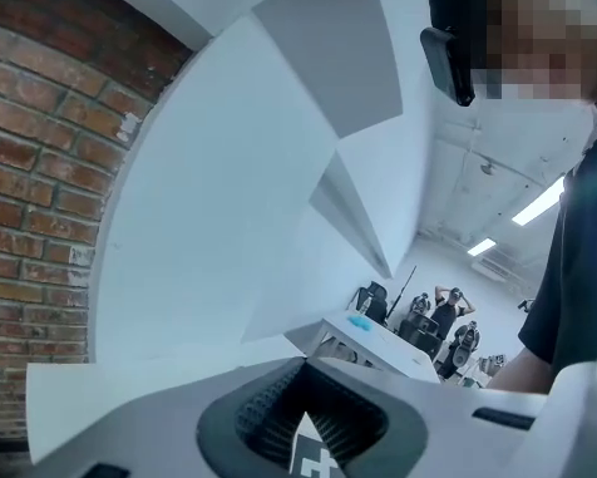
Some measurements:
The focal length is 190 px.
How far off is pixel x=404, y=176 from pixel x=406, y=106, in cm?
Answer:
60.2
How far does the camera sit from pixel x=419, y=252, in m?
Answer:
4.430
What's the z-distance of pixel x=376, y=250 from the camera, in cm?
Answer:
202.6
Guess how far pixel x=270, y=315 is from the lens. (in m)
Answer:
1.016
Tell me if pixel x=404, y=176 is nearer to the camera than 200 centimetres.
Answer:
Yes
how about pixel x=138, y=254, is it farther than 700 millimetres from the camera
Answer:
No
